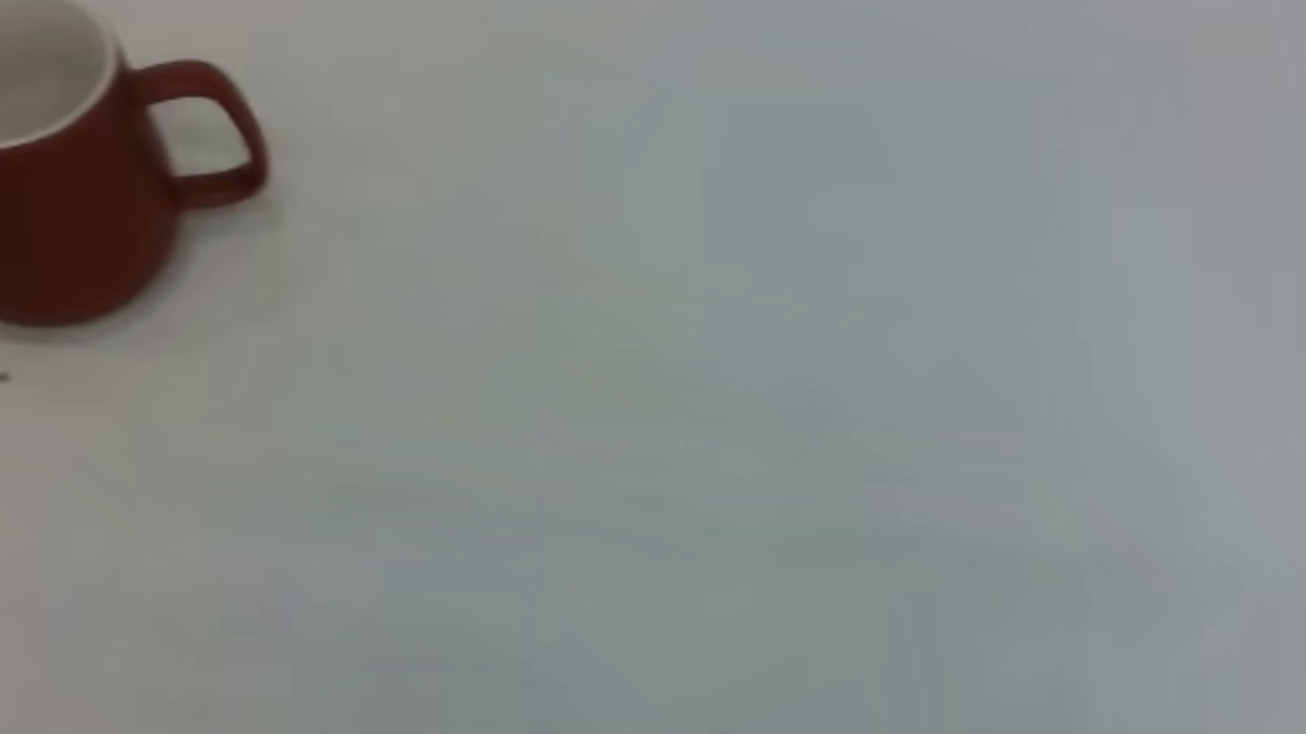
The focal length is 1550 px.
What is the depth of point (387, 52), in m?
0.64
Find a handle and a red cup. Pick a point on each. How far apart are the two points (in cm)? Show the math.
Handle: at (175, 80), depth ≈ 53.9 cm
Red cup: at (37, 193), depth ≈ 50.2 cm
Gap across the image ≈ 5.7 cm
Depth gap = 53.9 − 50.2 = 3.7 cm
Straight-line distance = √(gap across the image² + depth gap²) = √(5.7² + 3.7²) = 6.8 cm
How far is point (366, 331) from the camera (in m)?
0.57
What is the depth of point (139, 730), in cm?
48.9
